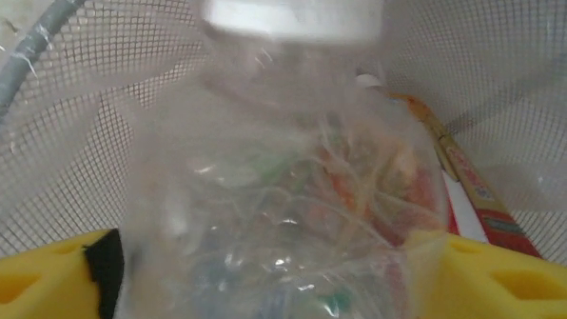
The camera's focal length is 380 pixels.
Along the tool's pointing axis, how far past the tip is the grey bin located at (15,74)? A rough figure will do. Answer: About 6 cm, forward only.
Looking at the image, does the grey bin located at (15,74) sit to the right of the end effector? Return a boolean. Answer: False
